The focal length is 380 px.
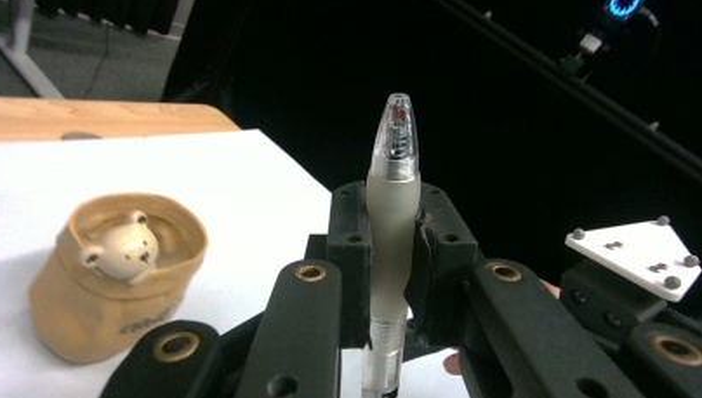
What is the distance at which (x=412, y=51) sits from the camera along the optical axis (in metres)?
1.097

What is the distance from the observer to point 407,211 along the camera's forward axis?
0.091 m

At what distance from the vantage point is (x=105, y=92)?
1560mm

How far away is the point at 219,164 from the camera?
465 mm

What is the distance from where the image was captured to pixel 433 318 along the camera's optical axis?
8.2 cm

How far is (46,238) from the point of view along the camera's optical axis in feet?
0.880

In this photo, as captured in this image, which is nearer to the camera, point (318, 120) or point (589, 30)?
point (589, 30)

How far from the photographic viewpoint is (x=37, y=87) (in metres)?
1.308

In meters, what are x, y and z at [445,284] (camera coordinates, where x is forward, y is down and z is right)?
(0.079, 0.018, 0.020)

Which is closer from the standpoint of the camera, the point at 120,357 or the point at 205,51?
the point at 120,357

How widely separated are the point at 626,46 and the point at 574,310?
96.8 cm

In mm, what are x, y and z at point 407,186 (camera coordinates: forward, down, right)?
(89, -3, 13)

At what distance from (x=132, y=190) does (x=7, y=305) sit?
0.486ft

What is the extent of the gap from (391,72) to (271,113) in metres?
0.469

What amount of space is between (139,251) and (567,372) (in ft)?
0.613

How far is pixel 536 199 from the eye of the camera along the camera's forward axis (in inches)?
39.93

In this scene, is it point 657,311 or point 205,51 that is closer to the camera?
point 657,311

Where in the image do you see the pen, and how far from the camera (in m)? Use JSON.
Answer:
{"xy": [391, 202], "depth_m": 0.090}
